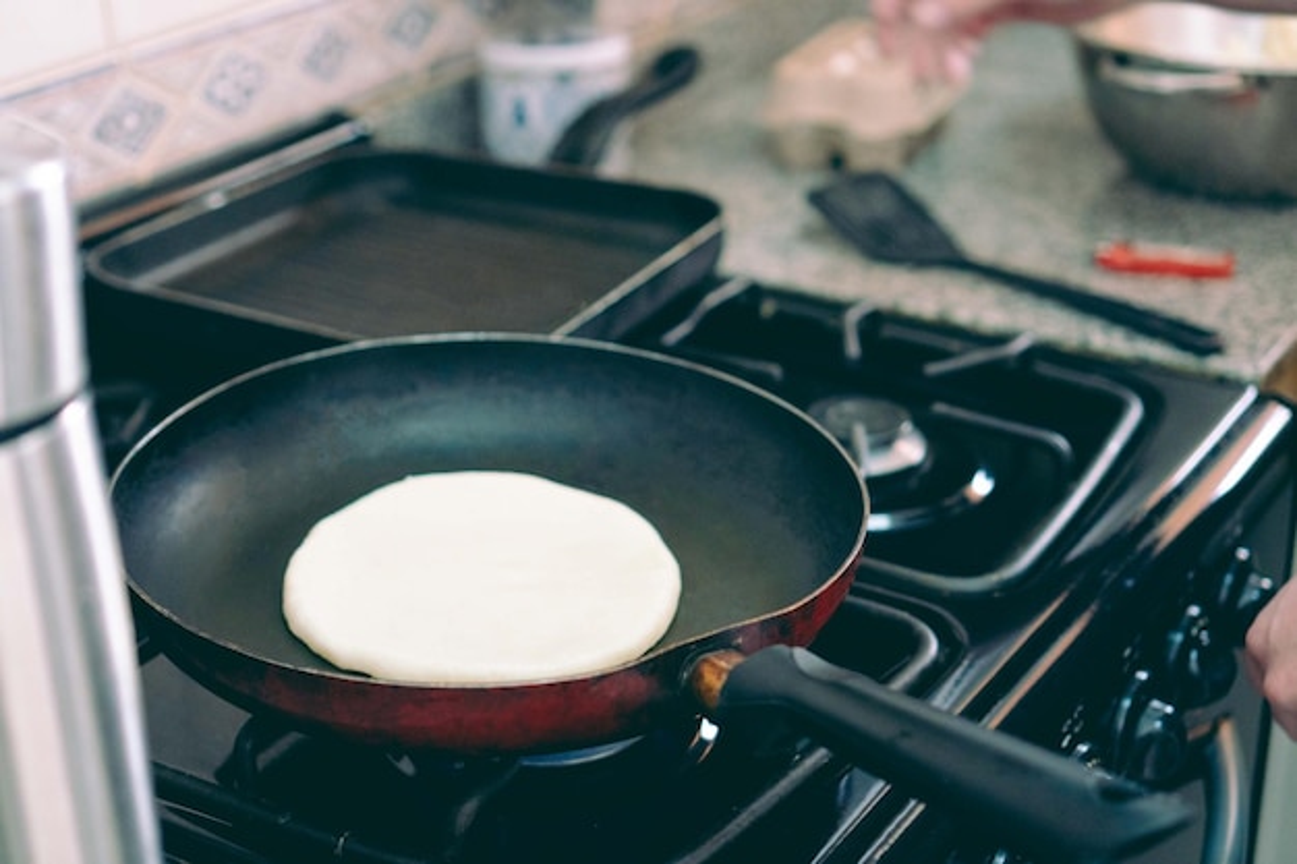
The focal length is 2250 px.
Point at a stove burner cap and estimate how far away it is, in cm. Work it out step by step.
Pixel: (873, 432)
Opposite edges: (815, 402), (923, 461)
Size in pixels = sqrt((923 - 815)^2 + (461 - 402)^2) = 123 px
Real size: about 5.7 cm
Distance = focal length * real size / size in pixels = 2250 * 5.7 / 123 = 104.3 cm
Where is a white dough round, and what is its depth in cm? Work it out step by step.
Pixel: (479, 583)
Opposite edges: (284, 583), (678, 579)
Size in pixels = sqrt((678 - 284)^2 + (583 - 579)^2) = 394 px
Real size: about 15.8 cm
Distance = focal length * real size / size in pixels = 2250 * 15.8 / 394 = 90.2 cm
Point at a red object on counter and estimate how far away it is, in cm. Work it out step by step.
Pixel: (1165, 260)
Opposite edges: (1094, 253), (1233, 266)
Size in pixels = sqrt((1233 - 1094)^2 + (266 - 253)^2) = 140 px
Real size: about 7.7 cm
Distance = focal length * real size / size in pixels = 2250 * 7.7 / 140 = 123.8 cm
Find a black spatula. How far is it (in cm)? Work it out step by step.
Pixel: (935, 247)
Opposite edges: (811, 193), (1217, 351)
Size in pixels = sqrt((1217 - 811)^2 + (351 - 193)^2) = 436 px
Real size: about 24.7 cm
Distance = focal length * real size / size in pixels = 2250 * 24.7 / 436 = 127.5 cm
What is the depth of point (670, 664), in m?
0.798
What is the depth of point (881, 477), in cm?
102.6
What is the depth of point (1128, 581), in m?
0.969
